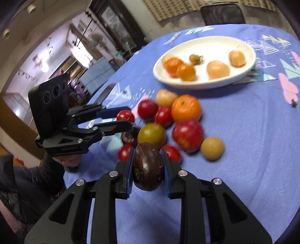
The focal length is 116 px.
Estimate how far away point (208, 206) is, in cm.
5.4
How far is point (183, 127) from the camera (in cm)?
12.8
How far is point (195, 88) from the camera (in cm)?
17.2
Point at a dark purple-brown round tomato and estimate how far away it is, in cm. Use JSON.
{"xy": [148, 166], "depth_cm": 8.2}
